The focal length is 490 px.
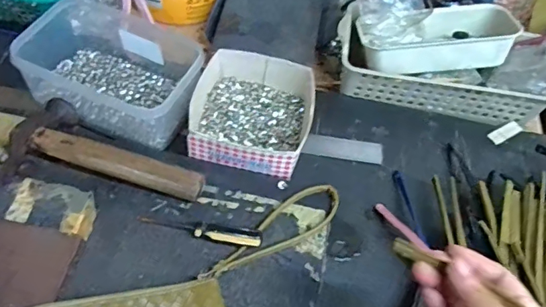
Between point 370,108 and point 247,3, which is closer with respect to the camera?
point 370,108

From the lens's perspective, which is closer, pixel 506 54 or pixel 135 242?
pixel 135 242

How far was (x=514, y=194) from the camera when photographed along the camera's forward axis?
534 mm

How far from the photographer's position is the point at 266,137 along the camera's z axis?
0.593m

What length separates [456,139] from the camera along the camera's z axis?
63.6 cm

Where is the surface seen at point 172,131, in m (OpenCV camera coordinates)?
(-0.119, -0.026, 0.574)

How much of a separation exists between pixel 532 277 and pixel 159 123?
0.434 meters

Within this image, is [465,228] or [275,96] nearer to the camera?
[465,228]

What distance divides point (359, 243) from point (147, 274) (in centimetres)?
22.6

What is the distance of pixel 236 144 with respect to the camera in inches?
22.60

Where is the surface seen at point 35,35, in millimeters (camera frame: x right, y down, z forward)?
(-276, -138, 567)

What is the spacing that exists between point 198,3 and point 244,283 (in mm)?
426

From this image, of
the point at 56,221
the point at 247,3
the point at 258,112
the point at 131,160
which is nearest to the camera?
the point at 56,221

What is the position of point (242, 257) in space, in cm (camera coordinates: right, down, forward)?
(-3.0, 10.3, 47.9)

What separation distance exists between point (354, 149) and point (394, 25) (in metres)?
0.188

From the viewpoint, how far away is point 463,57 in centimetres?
61.5

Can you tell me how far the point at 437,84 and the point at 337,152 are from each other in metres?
0.160

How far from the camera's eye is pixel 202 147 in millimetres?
530

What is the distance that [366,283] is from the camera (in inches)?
19.92

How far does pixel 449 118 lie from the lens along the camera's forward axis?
65.4cm

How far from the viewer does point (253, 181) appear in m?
0.541

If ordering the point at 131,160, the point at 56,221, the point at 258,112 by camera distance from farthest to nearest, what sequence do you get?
the point at 258,112, the point at 131,160, the point at 56,221

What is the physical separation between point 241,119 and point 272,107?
46 mm
